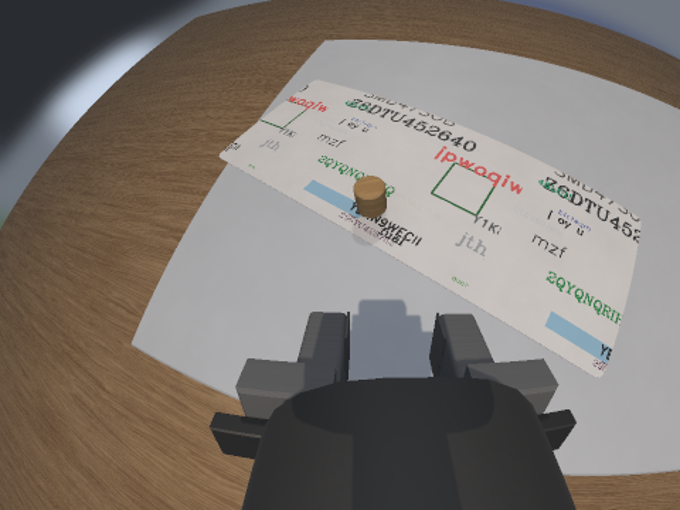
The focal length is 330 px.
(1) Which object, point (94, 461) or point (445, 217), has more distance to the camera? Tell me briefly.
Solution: The farther one is point (94, 461).
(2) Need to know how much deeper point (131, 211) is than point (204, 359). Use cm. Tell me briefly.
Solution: It's 155.6 centimetres deeper.
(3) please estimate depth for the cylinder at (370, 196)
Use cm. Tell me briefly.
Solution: Roughly 32.1 centimetres.
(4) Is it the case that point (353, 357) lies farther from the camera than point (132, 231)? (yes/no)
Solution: no
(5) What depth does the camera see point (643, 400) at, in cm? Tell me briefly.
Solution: Depth: 19.4 centimetres.
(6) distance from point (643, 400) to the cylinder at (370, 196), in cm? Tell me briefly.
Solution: Roughly 35.2 centimetres in a straight line.
